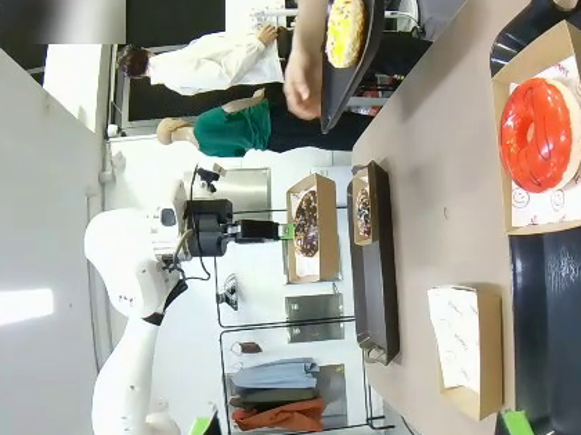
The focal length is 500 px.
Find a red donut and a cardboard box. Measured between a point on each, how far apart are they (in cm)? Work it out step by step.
Red donut: pixel (544, 124), depth ≈ 33.5 cm
Cardboard box: pixel (365, 180), depth ≈ 93.7 cm
Offset across the image ≈ 14.1 cm
Depth offset = 93.7 - 33.5 = 60.2 cm
Distance = √(offset across the image² + depth offset²) = √(14.1² + 60.2²) = 61.8 cm
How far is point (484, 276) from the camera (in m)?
0.544
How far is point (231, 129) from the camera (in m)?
2.679
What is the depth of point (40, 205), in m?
2.953
